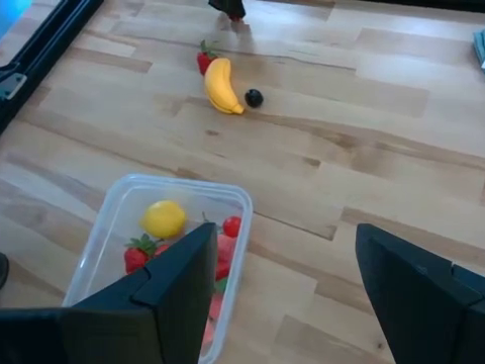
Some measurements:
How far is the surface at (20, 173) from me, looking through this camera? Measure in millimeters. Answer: About 526 mm from the camera.
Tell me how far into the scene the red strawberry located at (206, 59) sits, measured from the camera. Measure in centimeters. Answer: The camera is 47.9 cm from the red strawberry located at (206, 59).
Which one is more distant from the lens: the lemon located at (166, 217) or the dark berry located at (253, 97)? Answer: The dark berry lies farther out.
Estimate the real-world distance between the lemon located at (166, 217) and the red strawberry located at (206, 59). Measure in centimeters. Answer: Just about 24.3 cm.
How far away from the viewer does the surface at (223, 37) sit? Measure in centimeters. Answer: Close to 52.6 cm.
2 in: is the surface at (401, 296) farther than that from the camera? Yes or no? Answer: yes
